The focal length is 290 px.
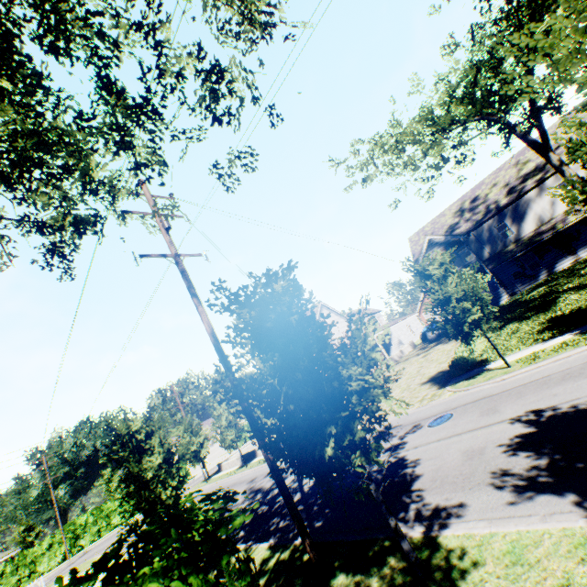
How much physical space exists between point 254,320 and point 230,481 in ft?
82.3

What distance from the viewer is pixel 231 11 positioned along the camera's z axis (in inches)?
220

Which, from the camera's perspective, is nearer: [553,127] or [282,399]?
[282,399]

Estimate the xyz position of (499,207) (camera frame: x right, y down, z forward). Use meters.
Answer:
(18.36, -7.65, 26.17)

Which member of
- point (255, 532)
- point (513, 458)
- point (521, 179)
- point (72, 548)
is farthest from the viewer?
point (72, 548)

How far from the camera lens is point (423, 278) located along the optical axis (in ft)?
48.2

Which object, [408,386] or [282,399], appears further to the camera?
[408,386]

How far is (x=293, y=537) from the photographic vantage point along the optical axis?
9117 mm

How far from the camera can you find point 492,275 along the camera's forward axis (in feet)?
88.8

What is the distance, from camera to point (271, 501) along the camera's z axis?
44.9 ft

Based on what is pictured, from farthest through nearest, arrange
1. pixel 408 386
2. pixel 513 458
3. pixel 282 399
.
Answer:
pixel 408 386, pixel 513 458, pixel 282 399

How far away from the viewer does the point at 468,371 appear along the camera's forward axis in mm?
16281

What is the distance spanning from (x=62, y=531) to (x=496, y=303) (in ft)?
172

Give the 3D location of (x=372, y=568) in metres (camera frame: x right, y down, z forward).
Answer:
(1.57, 5.45, 5.82)

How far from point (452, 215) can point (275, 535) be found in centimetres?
3250

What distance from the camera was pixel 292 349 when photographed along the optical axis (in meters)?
5.21

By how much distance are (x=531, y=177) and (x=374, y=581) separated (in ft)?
103

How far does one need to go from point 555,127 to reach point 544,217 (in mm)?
9488

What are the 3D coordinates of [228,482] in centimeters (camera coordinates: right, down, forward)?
(-544, 1593, 2469)

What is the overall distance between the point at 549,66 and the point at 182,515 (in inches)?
226

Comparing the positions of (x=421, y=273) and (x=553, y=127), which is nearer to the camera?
(x=421, y=273)

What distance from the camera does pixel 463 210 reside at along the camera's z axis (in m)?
30.4

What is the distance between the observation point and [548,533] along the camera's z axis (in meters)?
4.49
